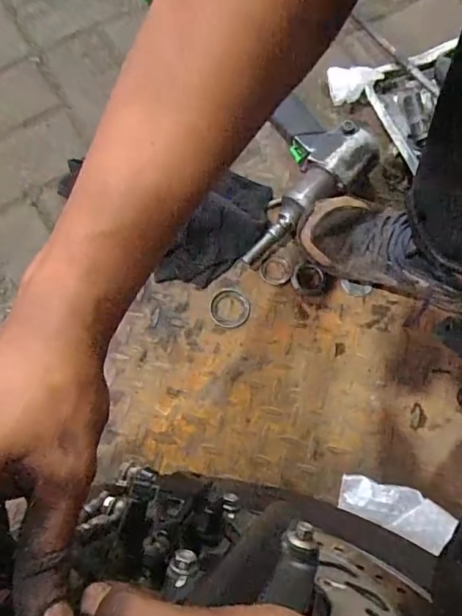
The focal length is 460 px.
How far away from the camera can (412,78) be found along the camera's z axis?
69.5 centimetres

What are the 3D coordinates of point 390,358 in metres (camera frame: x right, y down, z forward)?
(0.212, 0.067, 0.616)

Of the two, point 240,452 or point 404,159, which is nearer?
point 240,452

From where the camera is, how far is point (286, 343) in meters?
0.621

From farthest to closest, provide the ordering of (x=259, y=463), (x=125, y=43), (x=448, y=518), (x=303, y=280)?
(x=125, y=43), (x=303, y=280), (x=259, y=463), (x=448, y=518)

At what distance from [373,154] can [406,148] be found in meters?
0.087

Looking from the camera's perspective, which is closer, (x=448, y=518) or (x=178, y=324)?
(x=448, y=518)

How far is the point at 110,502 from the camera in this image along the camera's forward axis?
314mm

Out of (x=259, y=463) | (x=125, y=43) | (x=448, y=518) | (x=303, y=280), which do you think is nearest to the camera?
(x=448, y=518)

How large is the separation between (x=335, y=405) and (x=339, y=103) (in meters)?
0.449

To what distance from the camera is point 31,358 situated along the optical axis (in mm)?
193

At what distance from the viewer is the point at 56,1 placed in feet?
2.347

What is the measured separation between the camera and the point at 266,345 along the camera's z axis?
620 millimetres

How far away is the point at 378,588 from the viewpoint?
356 mm

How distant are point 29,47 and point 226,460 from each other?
66.7 cm

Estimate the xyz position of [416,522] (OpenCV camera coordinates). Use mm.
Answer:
(204, 235, 508)

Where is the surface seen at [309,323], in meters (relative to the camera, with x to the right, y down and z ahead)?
(0.107, 0.020, 0.630)

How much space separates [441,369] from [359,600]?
354 millimetres

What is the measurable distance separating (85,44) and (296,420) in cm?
64.4

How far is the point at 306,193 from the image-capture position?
59.4cm

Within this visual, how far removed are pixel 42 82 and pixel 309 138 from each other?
0.408 m

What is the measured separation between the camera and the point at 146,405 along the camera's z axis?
1.954 feet

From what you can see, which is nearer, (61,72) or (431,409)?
(431,409)
